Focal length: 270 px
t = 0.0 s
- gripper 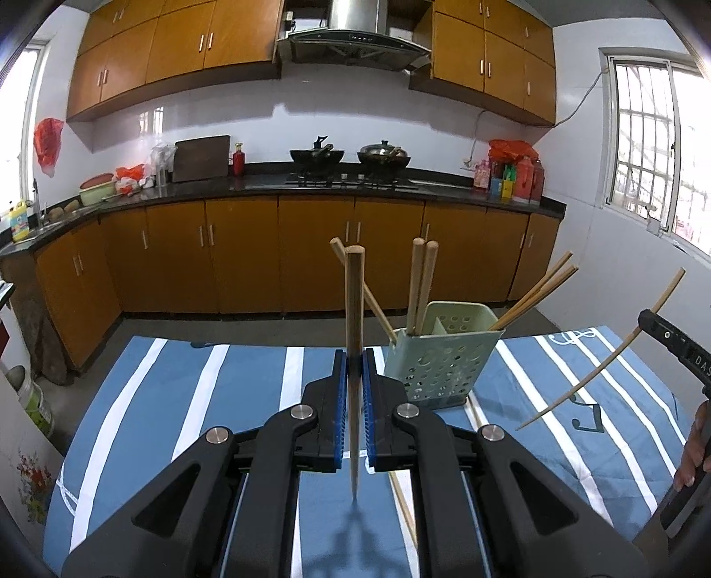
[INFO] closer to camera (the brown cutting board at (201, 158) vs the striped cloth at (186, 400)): the striped cloth
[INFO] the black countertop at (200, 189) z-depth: 1.2 m
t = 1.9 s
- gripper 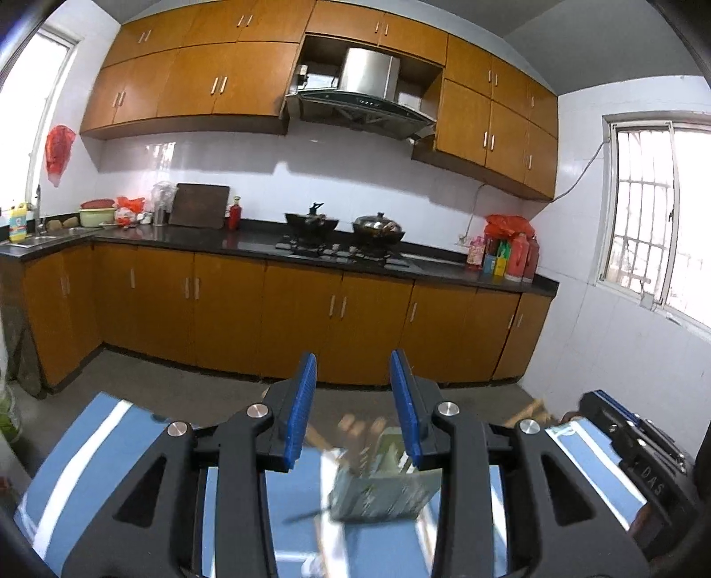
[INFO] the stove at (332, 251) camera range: 1.5 m
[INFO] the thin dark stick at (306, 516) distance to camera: 0.3 m
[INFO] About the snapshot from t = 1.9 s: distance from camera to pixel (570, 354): 1.4 m
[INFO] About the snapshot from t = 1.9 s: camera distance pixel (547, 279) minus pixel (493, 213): -0.3 m
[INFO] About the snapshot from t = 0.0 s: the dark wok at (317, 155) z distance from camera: 1.3 m
